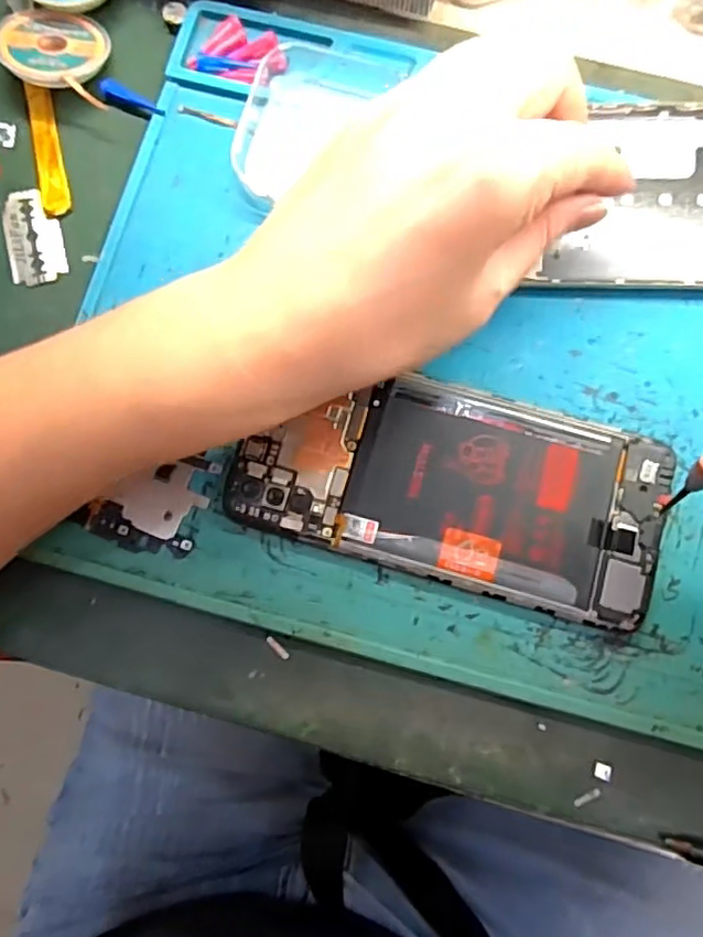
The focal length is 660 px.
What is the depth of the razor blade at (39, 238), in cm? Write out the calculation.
Opposite edges: (23, 190), (41, 285)
Physical size across the line of sight ≈ 4.0 cm
Size in pixels = √((41 − 23)² + (285 − 190)²) = 97 px
Depth = focal length × physical size ÷ size in pixels = 660 × 4.0 ÷ 97 = 27.2 cm
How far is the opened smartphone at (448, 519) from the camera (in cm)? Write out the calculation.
Opposite edges: (237, 445), (656, 565)
Physical size across the line of sight ≈ 16.3 cm
Size in pixels = √((656 − 237)² + (565 − 445)²) = 436 px
Depth = focal length × physical size ÷ size in pixels = 660 × 16.3 ÷ 436 = 24.7 cm
